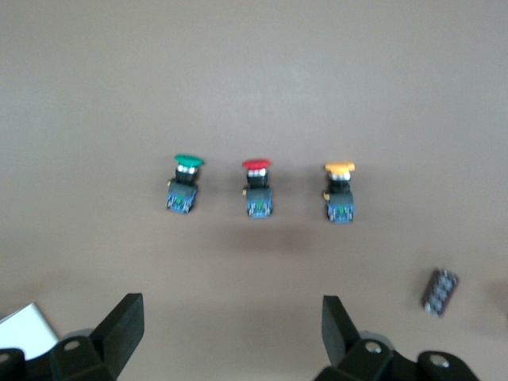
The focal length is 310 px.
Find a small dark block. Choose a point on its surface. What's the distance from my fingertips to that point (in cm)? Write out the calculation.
Where the fingertips would meet: pixel (235, 303), depth ≈ 16.4 cm
Small dark block: pixel (439, 292), depth ≈ 43.4 cm
Ahead = object depth - fingertip depth = 43.4 - 16.4 = 27.0 cm
Right of the fingertips ≈ 27.2 cm
Down from the fingertips ≈ 8.4 cm
Distance = sqrt(ahead^2 + right^2 + down^2) = sqrt(27.0^2 + 27.2^2 + 8.4^2) = 39.2 cm
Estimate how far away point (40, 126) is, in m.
0.448
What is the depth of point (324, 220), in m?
0.448
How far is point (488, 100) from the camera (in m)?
0.406
